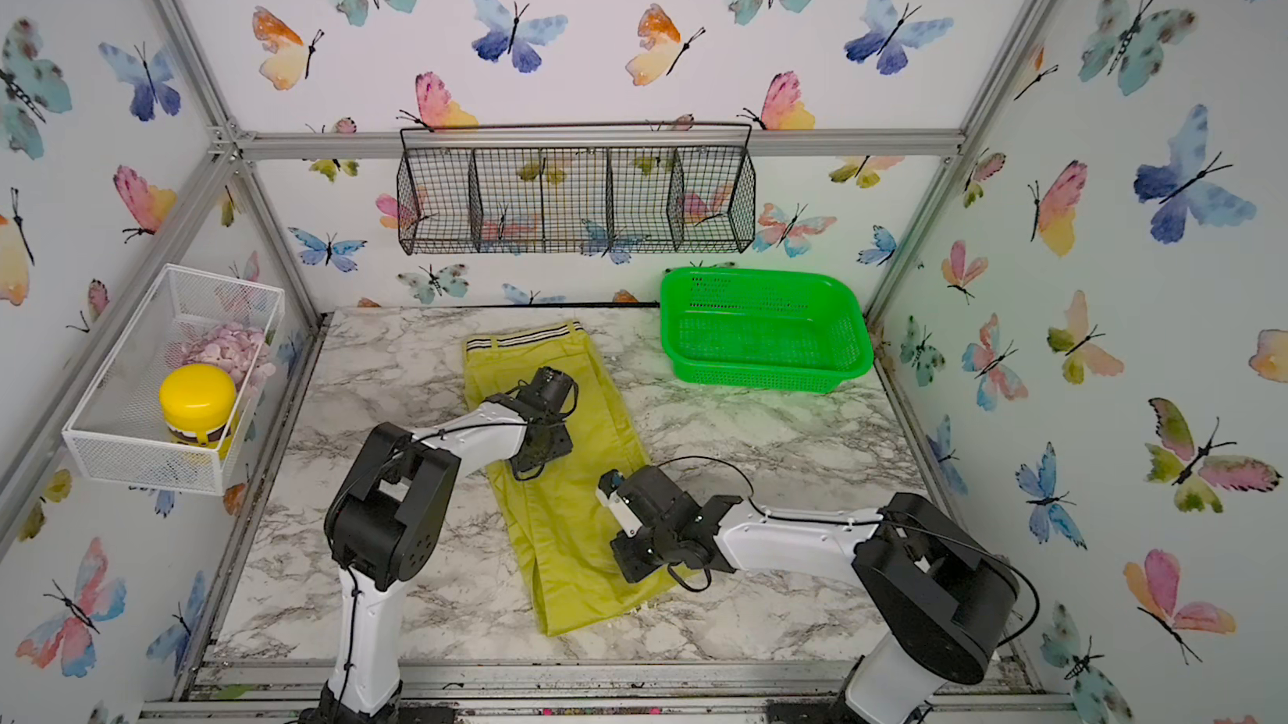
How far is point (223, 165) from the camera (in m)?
0.925
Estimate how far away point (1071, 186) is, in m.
0.773
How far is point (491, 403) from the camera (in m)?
0.742
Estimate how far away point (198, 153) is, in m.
0.914
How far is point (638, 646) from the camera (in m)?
0.831
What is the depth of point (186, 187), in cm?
86.4
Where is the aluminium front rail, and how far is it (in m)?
(225, 718), 0.781 m
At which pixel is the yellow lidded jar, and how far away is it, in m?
(197, 399), 0.644 m
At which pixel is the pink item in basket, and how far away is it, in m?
(244, 353), 0.700 m
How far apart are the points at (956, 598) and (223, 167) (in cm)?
108.8
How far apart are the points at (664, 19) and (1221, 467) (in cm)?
83.5
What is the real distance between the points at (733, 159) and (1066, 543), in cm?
71.4
